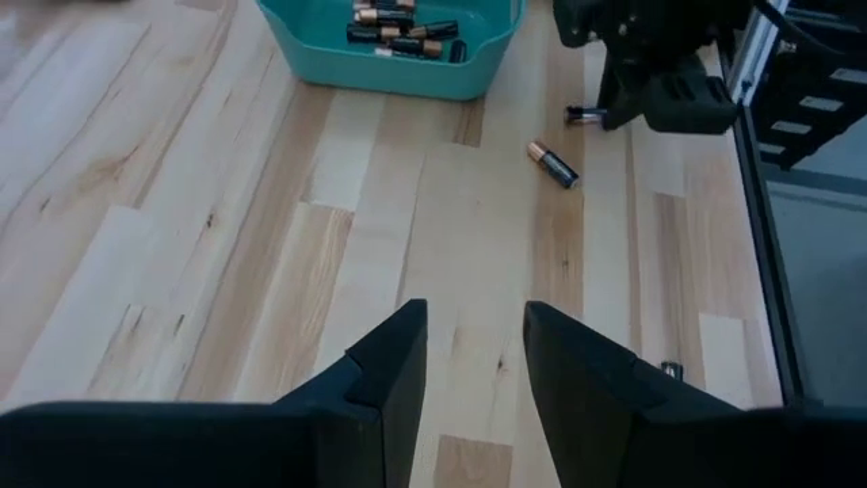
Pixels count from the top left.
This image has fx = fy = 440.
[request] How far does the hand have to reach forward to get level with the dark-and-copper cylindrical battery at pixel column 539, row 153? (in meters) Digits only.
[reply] 0.276
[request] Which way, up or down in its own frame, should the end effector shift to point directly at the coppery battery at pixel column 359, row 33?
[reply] up
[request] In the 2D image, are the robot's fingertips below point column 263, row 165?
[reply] yes
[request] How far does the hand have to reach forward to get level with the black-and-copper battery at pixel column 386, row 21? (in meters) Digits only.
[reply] 0.363
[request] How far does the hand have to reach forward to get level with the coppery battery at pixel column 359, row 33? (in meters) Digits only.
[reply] 0.350
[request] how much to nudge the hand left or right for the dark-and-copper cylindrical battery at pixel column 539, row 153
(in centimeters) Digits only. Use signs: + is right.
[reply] 7.4
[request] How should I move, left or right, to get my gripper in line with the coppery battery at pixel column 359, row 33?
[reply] left
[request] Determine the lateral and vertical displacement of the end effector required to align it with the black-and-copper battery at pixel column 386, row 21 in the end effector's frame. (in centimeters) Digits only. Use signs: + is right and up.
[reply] -6.0, 11.7
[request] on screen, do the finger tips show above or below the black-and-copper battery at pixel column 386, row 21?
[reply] below
